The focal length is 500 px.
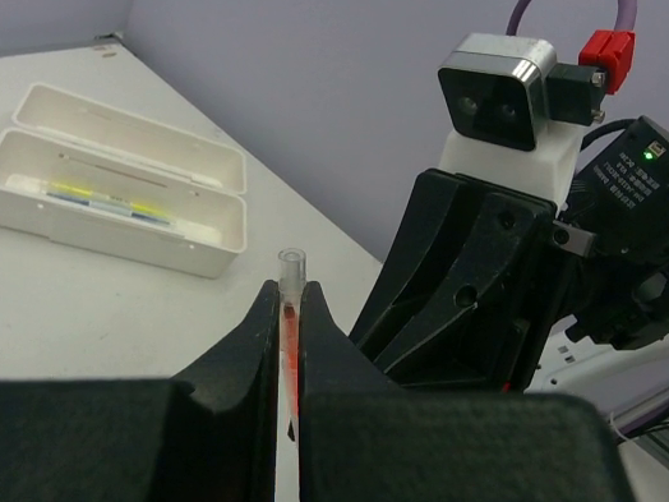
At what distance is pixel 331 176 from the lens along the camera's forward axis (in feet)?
2.646

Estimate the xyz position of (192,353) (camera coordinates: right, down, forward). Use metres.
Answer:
(-0.147, 0.105, 0.510)

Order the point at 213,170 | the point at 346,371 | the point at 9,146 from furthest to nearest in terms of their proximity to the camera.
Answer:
the point at 213,170, the point at 9,146, the point at 346,371

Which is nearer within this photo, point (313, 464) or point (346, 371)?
point (313, 464)

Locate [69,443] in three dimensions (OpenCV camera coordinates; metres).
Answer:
(-0.017, 0.012, 0.031)

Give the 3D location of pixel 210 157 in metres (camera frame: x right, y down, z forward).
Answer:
(-0.172, -0.129, 0.679)

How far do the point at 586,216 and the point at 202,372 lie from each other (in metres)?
0.228

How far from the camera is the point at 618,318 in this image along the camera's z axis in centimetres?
29.4

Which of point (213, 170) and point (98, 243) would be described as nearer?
point (98, 243)

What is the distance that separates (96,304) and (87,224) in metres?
0.083

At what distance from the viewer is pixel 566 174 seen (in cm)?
20.8

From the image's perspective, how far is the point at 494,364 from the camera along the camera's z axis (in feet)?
0.686

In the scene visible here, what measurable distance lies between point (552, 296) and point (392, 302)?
6.6 centimetres

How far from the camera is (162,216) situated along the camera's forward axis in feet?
1.991

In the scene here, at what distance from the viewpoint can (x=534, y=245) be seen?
19.7 centimetres

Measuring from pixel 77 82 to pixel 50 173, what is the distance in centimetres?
23.2

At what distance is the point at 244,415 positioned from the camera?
0.066 meters

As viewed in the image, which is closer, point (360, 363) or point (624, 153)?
point (360, 363)

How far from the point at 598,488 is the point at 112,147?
69.8 cm

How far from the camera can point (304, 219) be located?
2.478ft

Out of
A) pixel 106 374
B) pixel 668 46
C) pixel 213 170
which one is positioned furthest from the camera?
pixel 213 170

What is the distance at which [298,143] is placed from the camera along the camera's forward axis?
81.1 cm

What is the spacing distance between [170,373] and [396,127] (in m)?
0.461
